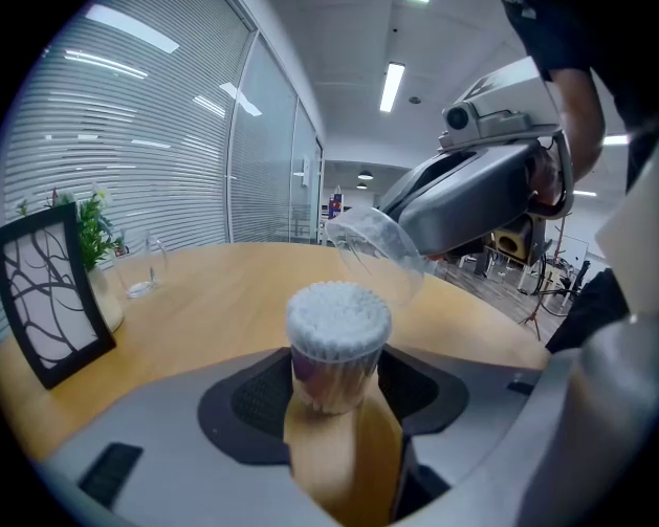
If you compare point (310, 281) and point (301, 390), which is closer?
point (301, 390)

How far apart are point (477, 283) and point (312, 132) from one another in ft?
13.270

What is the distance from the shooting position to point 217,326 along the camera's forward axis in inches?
5.81

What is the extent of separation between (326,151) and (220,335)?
414.8 centimetres

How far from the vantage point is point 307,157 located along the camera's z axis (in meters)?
2.367

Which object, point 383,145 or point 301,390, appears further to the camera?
point 383,145

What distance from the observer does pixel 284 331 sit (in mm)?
155

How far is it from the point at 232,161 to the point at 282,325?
3.870 feet

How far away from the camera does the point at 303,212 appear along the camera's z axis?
257.9cm

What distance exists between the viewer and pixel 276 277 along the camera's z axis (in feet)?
0.932

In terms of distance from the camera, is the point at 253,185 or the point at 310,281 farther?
the point at 253,185

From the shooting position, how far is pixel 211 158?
68.5cm

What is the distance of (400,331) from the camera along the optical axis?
0.536 feet

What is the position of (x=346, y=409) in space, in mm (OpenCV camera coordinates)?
(10, 92, 78)

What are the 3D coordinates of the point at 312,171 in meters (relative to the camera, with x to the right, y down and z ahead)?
(-0.331, -1.801, 2.812)

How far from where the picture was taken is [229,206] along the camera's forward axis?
922 millimetres

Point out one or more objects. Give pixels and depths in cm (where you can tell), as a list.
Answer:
- tub (335, 348): 5.8 cm
- lid (377, 247)

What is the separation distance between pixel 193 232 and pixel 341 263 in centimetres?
82.2
